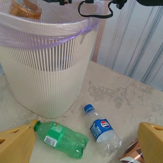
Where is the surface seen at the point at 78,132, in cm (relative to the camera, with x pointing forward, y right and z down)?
(34.8, -0.7, 13.5)

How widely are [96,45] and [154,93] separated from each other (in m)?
0.38

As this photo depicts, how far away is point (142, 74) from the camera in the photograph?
67.5cm

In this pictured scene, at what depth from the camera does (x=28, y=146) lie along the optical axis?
0.09m

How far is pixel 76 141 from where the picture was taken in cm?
32.4

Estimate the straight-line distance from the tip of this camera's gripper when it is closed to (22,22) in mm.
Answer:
198

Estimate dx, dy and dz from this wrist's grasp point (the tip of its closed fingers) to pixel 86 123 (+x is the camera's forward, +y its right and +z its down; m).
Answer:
(0.317, 0.014, 0.095)

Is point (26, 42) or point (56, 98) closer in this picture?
point (26, 42)

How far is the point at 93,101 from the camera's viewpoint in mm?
501

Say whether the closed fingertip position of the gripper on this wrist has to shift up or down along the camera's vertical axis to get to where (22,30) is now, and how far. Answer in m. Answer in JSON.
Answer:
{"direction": "up", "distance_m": 0.119}

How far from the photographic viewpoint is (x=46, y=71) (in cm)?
28.2

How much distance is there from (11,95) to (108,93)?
1.205ft

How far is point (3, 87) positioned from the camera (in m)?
0.49

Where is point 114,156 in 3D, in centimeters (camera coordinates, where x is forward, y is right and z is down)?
(36.0, 9.0, 20.5)

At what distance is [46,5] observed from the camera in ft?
1.37

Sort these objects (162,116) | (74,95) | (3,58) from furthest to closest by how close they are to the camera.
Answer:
(162,116) → (74,95) → (3,58)

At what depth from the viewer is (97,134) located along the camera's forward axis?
1.171ft

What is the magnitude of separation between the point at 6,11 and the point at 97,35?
0.45 m

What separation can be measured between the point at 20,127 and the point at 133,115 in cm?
45.8

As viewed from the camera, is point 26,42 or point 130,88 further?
point 130,88

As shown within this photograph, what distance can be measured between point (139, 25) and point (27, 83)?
1.710 ft

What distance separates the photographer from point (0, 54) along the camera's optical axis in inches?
12.39

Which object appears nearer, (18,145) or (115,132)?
(18,145)

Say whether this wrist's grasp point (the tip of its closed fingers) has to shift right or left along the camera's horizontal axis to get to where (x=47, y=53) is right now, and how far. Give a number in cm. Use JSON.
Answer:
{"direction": "left", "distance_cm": 6.7}

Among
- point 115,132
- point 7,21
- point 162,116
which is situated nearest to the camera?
point 7,21

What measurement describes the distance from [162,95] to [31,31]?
23.10 inches

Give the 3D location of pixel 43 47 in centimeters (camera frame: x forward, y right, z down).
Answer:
(24.1, -6.8, -6.1)
